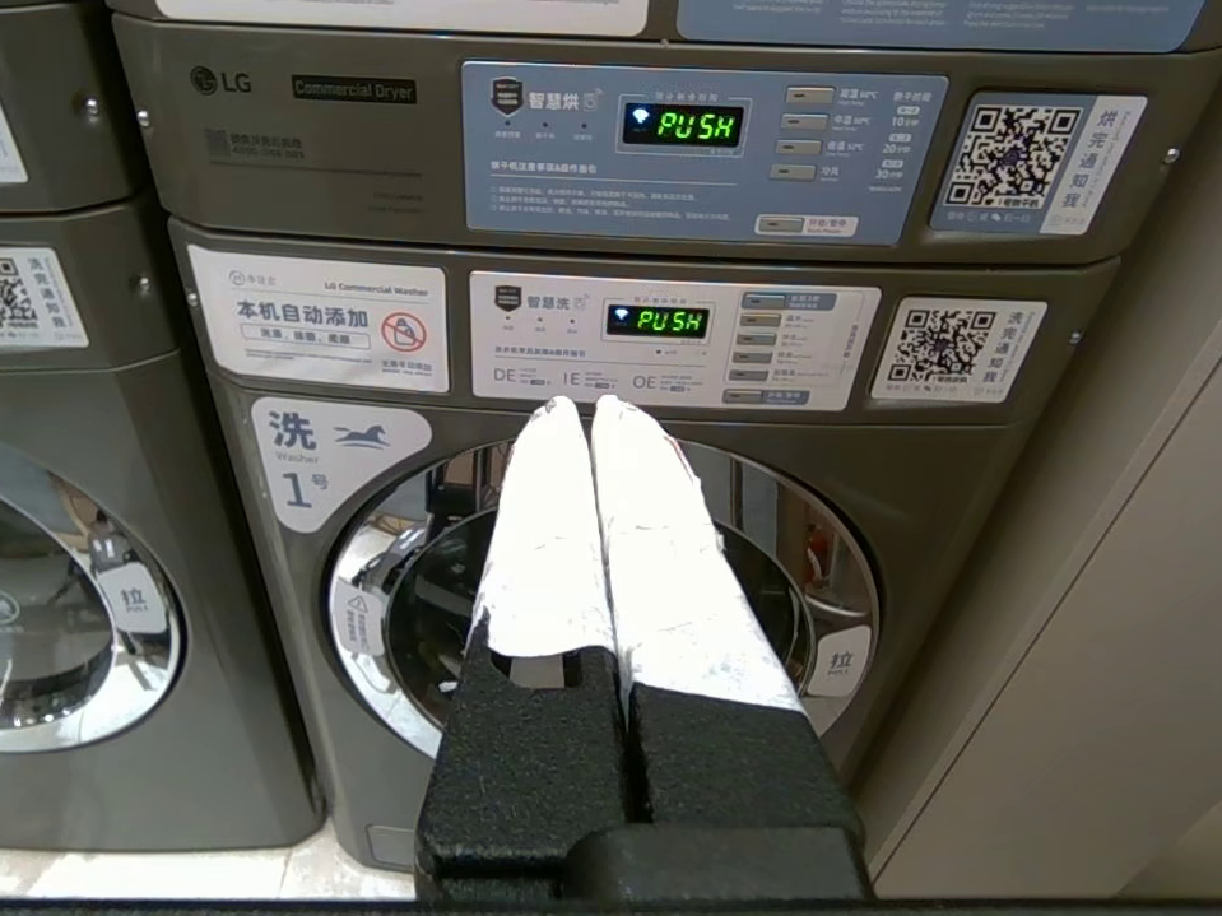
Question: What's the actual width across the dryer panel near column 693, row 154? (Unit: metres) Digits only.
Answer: 0.102

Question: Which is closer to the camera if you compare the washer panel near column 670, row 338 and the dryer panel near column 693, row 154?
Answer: dryer panel

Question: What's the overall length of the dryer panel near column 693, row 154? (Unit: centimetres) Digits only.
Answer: 27.8

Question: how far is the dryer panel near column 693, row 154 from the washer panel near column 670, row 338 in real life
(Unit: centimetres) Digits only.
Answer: 13.1

